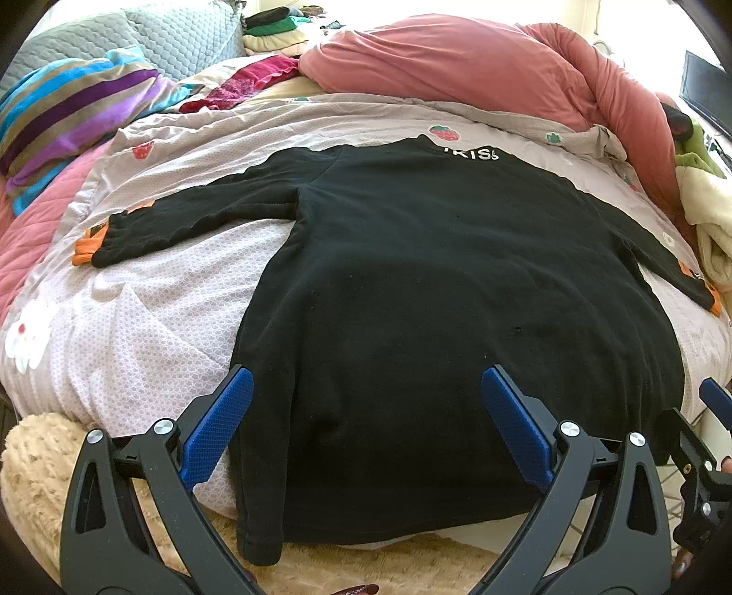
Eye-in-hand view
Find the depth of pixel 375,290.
179 mm.

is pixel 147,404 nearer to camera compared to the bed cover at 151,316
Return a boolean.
True

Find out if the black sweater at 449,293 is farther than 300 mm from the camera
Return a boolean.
False

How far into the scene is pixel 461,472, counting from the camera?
121 mm.

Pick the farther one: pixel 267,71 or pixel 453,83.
Pixel 267,71.

